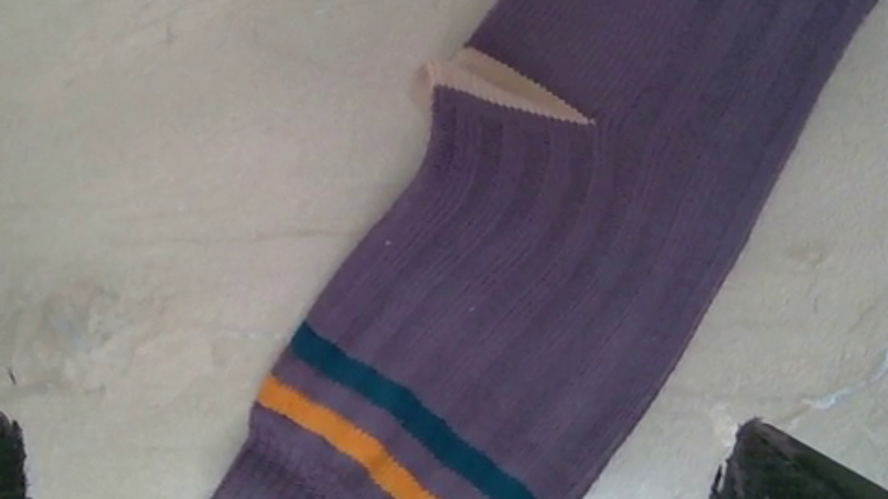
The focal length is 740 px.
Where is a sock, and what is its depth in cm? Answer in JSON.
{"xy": [503, 326], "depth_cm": 20.6}
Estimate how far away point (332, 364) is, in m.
0.221
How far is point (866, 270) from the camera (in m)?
0.192
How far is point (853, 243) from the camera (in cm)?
19.3
